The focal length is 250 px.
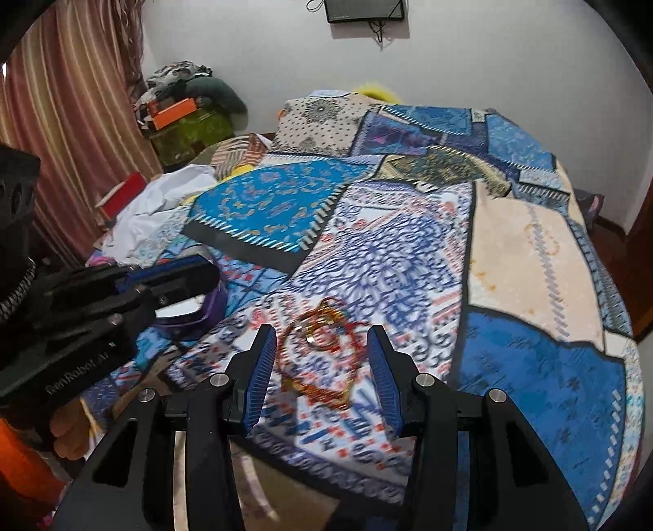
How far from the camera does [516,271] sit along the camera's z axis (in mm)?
180

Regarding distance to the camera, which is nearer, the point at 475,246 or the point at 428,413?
the point at 428,413

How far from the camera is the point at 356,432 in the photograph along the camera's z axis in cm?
10.5

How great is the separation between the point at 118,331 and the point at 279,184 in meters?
0.321

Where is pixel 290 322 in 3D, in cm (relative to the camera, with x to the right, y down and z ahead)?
(-1.9, 3.6, 16.9)

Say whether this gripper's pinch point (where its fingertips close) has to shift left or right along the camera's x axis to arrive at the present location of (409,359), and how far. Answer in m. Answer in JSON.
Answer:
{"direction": "right", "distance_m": 0.035}

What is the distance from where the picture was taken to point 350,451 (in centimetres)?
9.6

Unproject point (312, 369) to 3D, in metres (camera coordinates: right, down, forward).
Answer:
(-0.003, 0.058, 0.142)

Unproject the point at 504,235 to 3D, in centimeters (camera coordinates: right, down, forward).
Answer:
(19.6, -3.6, 21.1)

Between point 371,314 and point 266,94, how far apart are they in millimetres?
1711

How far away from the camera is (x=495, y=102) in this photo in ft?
2.852

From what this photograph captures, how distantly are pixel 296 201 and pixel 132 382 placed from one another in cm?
28.4

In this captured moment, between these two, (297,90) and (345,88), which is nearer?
(345,88)

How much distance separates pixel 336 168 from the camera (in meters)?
0.422

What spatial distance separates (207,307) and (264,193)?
0.699 ft

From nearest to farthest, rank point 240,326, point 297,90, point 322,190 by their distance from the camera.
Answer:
point 240,326, point 322,190, point 297,90

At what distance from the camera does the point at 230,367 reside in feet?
0.283

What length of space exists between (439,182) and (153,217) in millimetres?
770

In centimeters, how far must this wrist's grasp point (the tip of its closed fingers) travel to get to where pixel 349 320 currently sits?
3.8

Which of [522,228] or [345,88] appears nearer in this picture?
[522,228]

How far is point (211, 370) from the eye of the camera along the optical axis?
0.468ft

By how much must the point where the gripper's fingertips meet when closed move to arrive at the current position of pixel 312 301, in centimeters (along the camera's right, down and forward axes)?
(-0.5, -1.5, 4.6)

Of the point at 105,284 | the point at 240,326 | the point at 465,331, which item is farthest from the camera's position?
the point at 240,326

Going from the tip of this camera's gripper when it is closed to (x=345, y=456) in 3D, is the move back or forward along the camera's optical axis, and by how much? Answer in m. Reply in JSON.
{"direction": "back", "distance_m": 0.035}

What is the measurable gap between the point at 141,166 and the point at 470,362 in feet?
6.584

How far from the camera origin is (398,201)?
0.280 meters

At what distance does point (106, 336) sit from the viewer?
0.069 m
